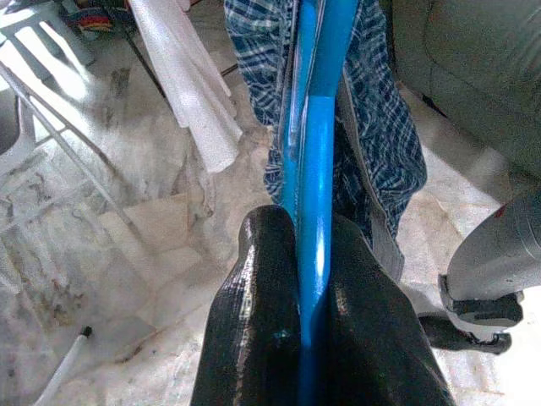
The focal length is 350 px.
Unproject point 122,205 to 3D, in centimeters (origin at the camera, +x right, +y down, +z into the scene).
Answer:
(-51.1, 1.0, 116.1)

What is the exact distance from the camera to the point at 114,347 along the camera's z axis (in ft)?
2.98

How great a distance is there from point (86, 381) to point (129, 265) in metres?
0.32

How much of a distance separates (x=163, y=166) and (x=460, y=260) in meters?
1.03

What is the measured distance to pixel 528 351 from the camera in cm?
72.0

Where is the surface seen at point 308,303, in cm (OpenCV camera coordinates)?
(0.7, 1.8, 6.2)

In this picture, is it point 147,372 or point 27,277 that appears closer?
point 147,372

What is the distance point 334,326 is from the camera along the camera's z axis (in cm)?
5.8

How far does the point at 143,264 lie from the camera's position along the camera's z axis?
101.9 cm

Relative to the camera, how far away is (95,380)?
87.5 cm

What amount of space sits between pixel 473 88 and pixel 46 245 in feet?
4.50

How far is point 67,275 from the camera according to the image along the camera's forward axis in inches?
41.52

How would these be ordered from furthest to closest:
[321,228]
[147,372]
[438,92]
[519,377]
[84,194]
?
1. [84,194]
2. [438,92]
3. [147,372]
4. [519,377]
5. [321,228]

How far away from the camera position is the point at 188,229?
105.2 centimetres

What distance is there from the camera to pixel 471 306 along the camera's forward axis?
45.1cm

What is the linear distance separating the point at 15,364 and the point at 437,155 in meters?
1.35

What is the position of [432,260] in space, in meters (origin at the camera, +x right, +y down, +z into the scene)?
(0.408, 0.150, 0.871)

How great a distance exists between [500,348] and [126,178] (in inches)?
46.82

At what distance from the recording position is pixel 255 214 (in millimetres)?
83

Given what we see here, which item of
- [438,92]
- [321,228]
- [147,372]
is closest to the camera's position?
[321,228]

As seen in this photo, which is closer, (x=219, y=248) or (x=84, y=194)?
(x=219, y=248)

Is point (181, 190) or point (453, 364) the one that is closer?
point (453, 364)

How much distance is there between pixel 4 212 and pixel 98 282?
0.57m
